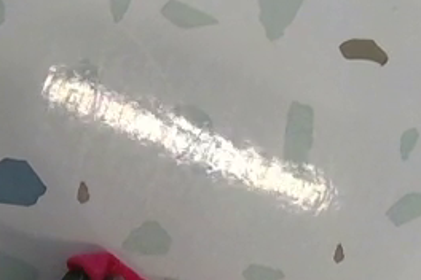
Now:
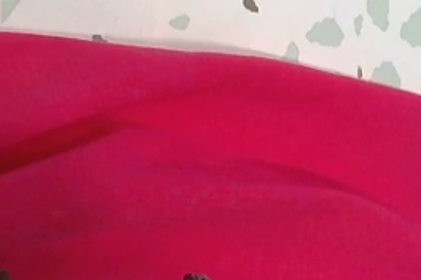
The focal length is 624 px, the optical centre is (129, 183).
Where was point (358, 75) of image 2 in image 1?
out of view
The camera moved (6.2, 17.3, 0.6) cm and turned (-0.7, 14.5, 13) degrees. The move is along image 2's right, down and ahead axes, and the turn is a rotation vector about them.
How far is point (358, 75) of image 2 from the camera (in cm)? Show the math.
In image 1: out of view, so can't triangulate
Estimated depth ≈ 26.7 cm
